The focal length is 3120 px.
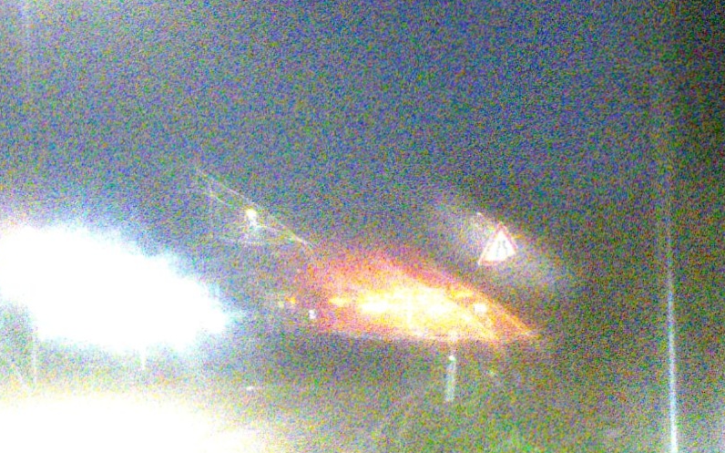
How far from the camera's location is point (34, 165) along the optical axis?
175 ft

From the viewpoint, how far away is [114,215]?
175ft

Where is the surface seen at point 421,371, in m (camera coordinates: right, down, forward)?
(1.00, 2.45, 53.20)

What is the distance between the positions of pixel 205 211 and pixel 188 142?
48.1 inches

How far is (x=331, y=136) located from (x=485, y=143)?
2.62m

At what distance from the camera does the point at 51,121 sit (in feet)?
174

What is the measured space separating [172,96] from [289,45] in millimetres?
2175

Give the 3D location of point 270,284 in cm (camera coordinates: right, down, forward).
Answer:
(-156, 99, 5337)

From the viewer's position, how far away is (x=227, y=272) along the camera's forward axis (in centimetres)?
5345

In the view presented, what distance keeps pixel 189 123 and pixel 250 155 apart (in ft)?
3.84

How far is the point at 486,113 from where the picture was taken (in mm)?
53272

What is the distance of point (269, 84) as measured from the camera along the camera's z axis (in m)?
53.2

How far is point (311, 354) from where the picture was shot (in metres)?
53.4

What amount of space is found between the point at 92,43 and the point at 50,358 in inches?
212

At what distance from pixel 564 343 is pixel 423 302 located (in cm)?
246

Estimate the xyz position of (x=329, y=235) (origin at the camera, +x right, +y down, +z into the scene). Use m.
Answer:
(-0.56, 0.15, 53.25)

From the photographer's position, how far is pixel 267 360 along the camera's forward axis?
5332 cm

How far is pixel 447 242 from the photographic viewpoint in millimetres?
53328
